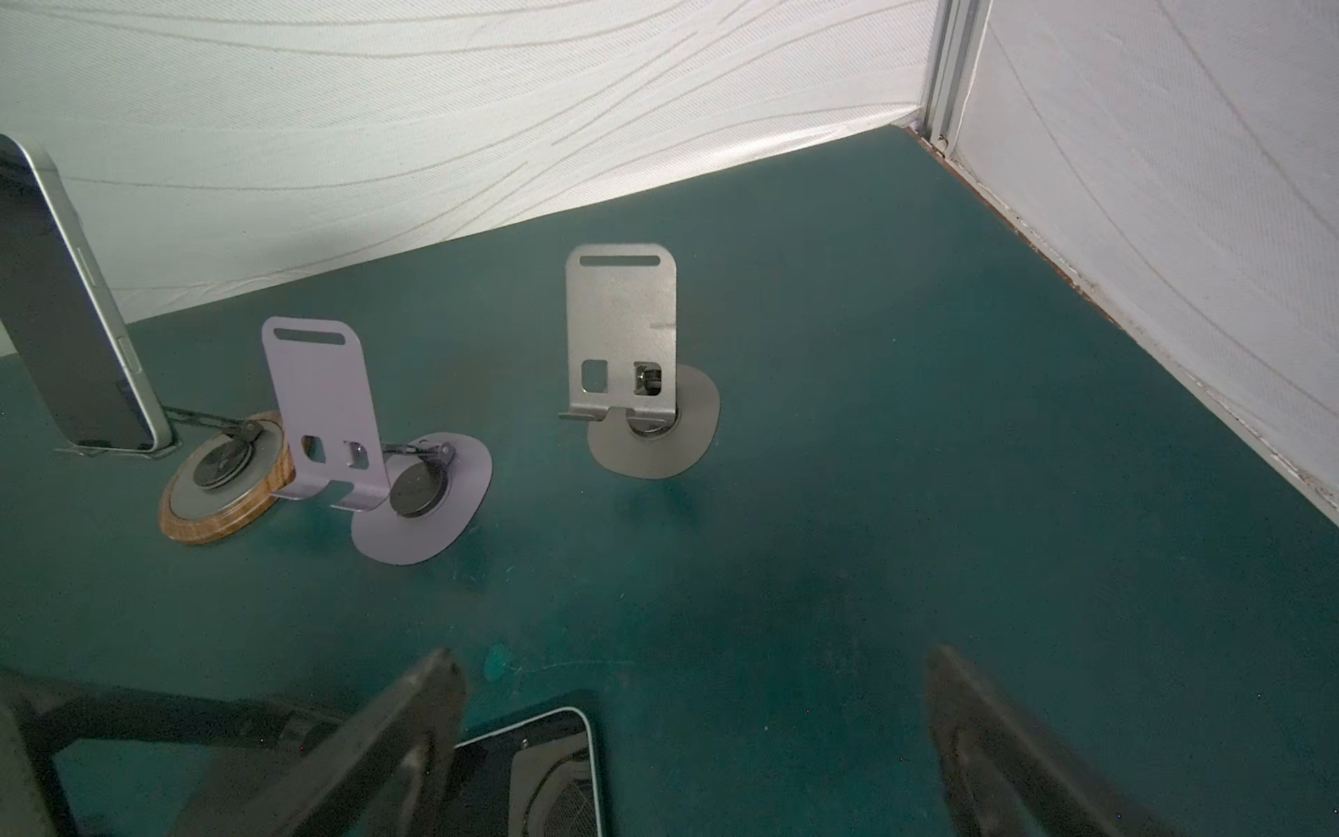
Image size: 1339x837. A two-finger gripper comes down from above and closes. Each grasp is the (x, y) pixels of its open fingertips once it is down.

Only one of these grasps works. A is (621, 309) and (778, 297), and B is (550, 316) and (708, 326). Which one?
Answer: B

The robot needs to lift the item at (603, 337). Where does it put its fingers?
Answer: [[559, 323], [693, 328]]

